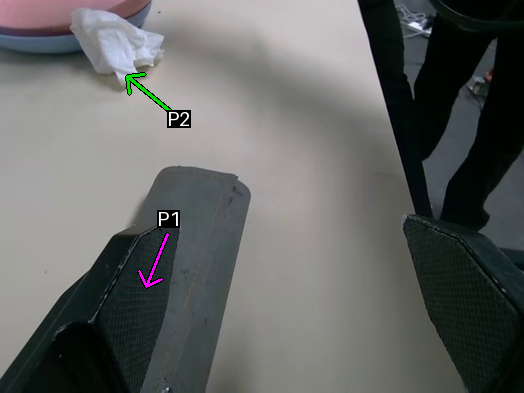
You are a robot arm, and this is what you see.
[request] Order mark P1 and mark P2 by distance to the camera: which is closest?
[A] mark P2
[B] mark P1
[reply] B
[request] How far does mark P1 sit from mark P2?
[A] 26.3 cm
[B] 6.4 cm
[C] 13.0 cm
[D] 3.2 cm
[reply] A
